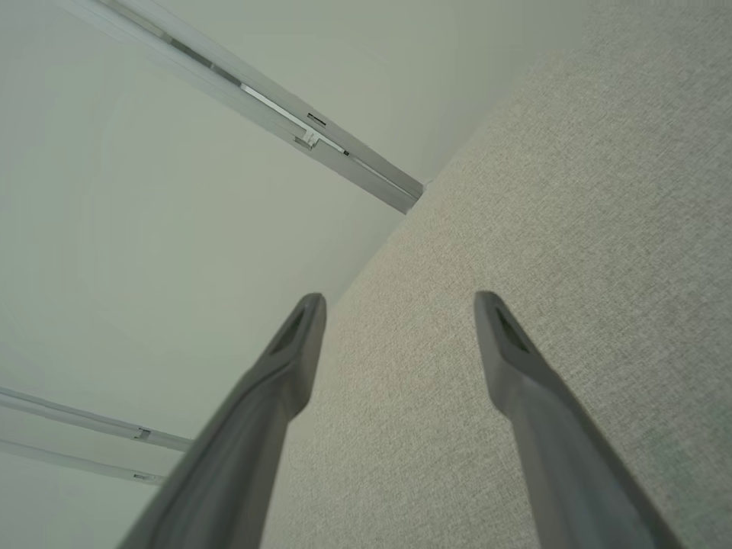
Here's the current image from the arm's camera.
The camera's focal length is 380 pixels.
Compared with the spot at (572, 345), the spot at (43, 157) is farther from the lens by 43.2 cm.
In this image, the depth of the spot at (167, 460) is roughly 97.7 cm.
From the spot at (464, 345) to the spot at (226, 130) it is 56.8 cm.
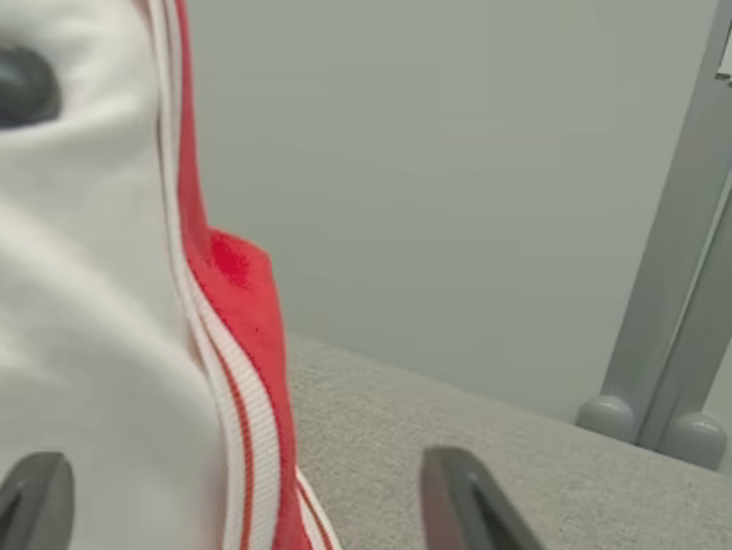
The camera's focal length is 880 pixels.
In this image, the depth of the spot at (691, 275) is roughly 61.0 cm.
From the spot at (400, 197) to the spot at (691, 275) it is 19.4 cm.
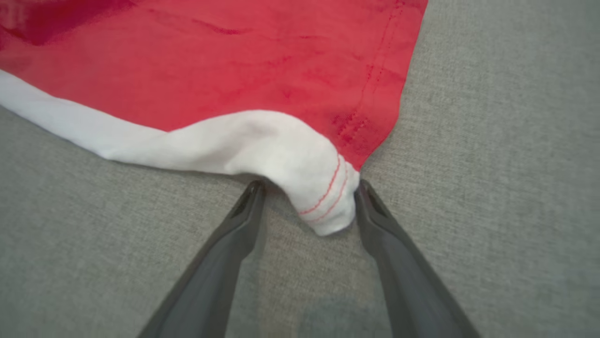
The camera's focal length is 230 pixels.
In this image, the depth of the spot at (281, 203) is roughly 9.6 cm.
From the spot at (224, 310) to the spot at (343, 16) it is 14.2 cm.
